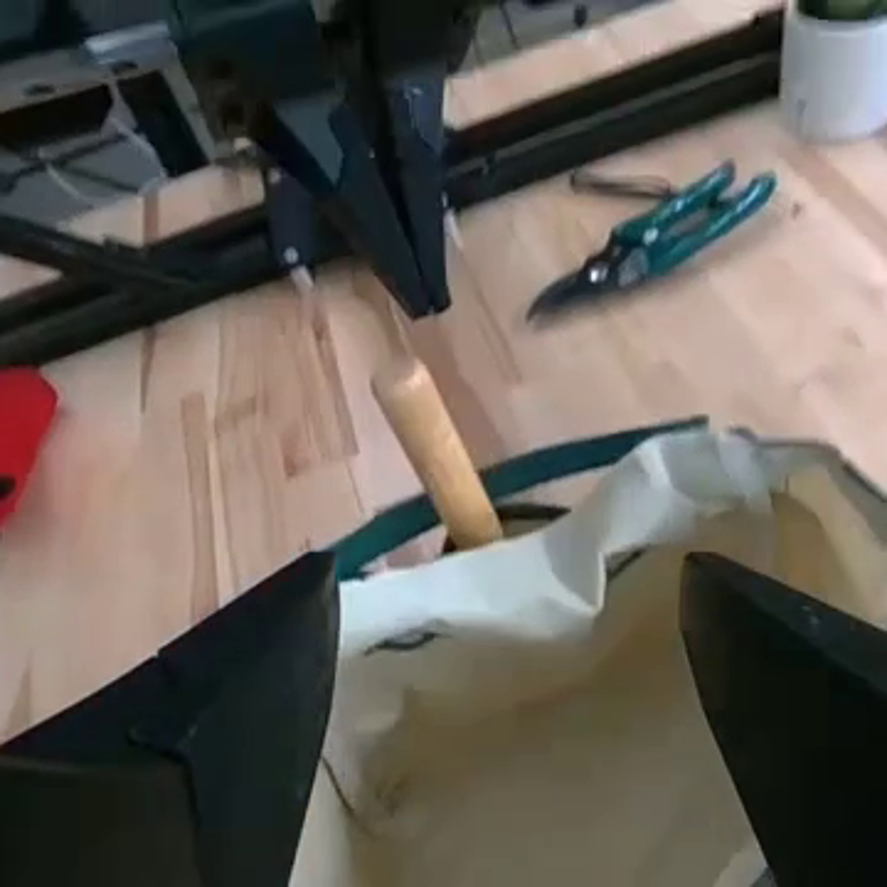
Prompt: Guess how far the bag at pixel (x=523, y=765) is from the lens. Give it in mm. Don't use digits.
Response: three hundred fifteen millimetres

